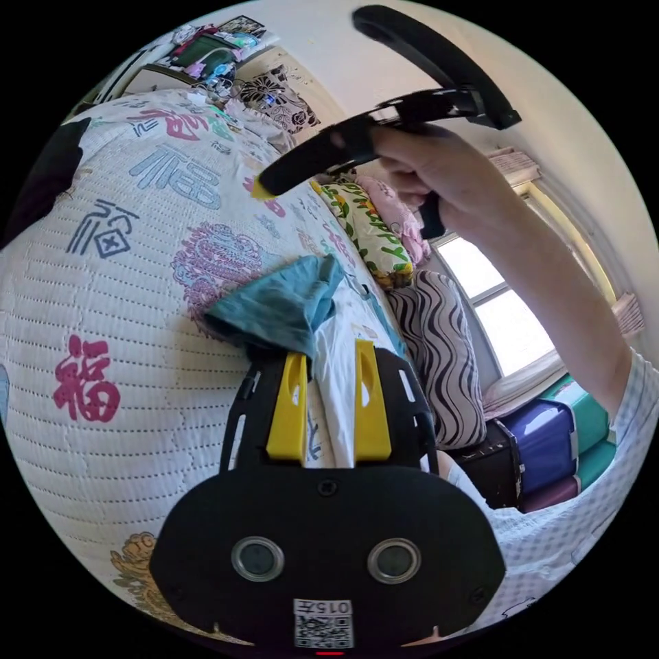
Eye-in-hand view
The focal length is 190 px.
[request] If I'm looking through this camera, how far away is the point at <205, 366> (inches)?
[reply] 4.9 in
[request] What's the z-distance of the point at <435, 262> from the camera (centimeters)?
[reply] 137.2 cm
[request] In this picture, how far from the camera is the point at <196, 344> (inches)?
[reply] 4.9 in
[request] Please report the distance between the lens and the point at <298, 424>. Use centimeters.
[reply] 7.0 cm
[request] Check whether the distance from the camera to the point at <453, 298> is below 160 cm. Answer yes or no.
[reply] yes
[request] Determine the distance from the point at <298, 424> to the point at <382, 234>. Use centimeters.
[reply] 121.0 cm
